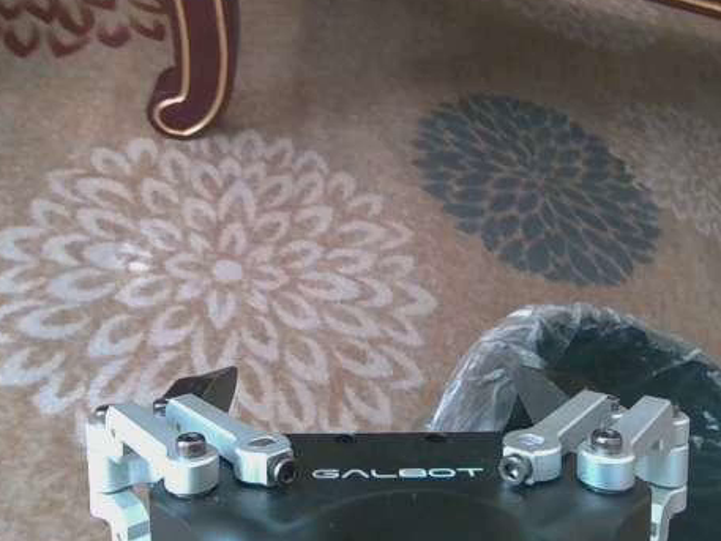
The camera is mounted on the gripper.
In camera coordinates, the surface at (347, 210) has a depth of 0.75 m.
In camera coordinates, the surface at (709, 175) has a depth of 1.02 m.
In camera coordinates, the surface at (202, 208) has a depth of 0.69 m.
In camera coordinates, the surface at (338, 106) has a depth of 0.87 m.
